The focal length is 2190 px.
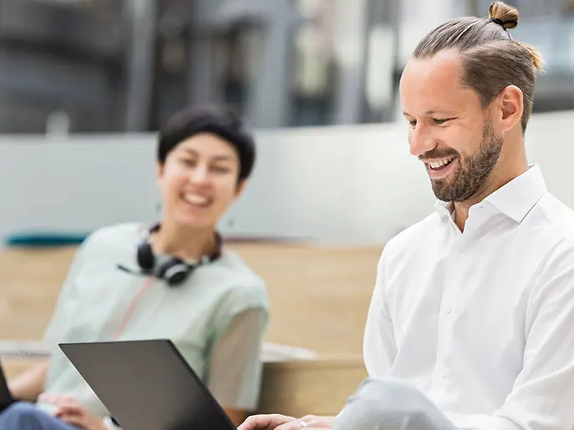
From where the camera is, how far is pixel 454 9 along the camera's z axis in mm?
10335

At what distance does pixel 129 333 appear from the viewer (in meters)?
5.14

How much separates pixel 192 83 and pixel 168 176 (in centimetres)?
514

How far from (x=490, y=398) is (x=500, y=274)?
0.20 m

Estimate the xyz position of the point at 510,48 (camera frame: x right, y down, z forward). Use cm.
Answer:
(35, -26, 340)

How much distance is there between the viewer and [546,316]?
3028mm

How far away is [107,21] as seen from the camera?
10.8 metres

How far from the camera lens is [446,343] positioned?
3.25m

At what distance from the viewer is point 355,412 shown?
267 cm

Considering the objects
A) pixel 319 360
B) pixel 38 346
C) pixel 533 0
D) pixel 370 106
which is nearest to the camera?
pixel 319 360

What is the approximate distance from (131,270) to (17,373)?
0.89 m

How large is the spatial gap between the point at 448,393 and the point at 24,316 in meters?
4.60

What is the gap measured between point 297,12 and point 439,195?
22.3 ft

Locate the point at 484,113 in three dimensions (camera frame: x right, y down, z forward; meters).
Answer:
(0.30, -0.15, 3.33)

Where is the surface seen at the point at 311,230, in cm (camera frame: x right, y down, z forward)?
(9, 5, 771)

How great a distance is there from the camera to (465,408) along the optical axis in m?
3.16

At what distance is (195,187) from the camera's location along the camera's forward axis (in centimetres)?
538

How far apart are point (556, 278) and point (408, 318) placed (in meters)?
0.44

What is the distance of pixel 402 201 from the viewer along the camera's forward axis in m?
7.41

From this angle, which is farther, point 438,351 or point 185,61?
point 185,61

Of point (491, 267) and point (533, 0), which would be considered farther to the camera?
point (533, 0)

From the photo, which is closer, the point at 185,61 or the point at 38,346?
the point at 38,346

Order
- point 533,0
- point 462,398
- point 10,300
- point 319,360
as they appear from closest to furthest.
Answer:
point 462,398 → point 319,360 → point 10,300 → point 533,0
